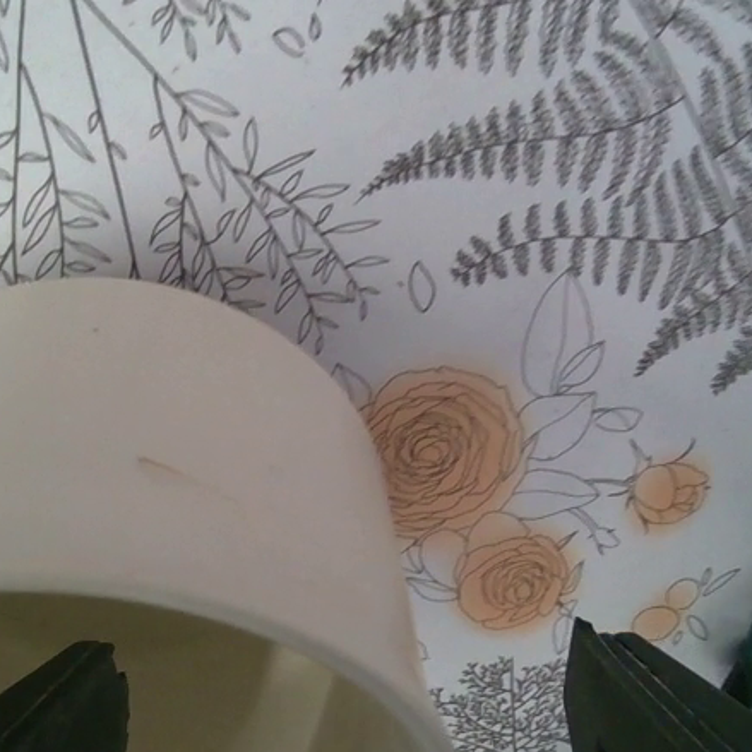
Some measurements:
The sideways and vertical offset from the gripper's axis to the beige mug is 1.0 inches to the left and 1.5 inches up.
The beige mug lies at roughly 2.7 inches from the camera.
